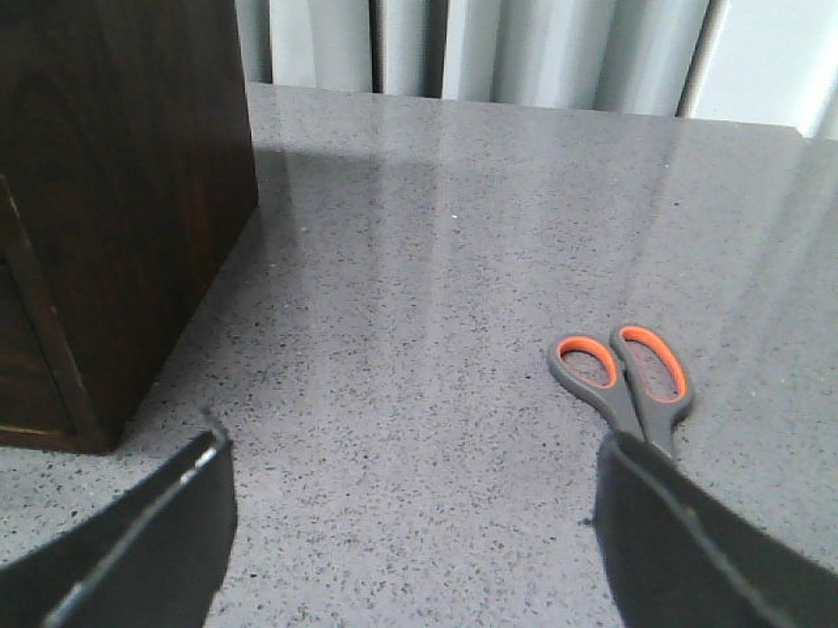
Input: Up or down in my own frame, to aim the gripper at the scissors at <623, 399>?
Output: Down
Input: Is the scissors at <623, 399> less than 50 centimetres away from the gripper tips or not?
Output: Yes
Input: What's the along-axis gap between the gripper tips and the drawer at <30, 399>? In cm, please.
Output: Roughly 16.5 centimetres
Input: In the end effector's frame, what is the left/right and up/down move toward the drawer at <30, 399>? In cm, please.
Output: Left: 17.8 centimetres; down: 7.5 centimetres
